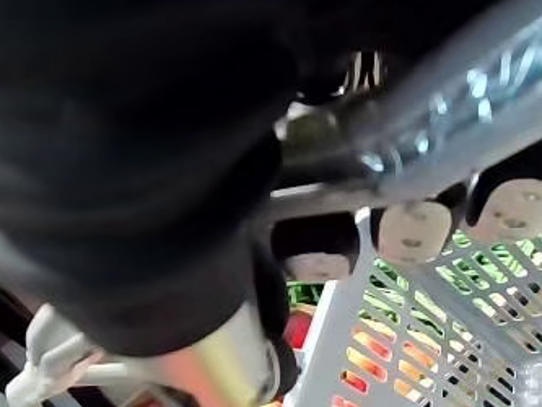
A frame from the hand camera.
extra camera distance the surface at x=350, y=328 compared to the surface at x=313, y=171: 178 millimetres
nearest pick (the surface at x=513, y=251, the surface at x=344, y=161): The surface at x=344, y=161
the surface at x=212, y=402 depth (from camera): 87 millimetres
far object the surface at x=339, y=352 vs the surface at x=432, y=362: The surface at x=432, y=362
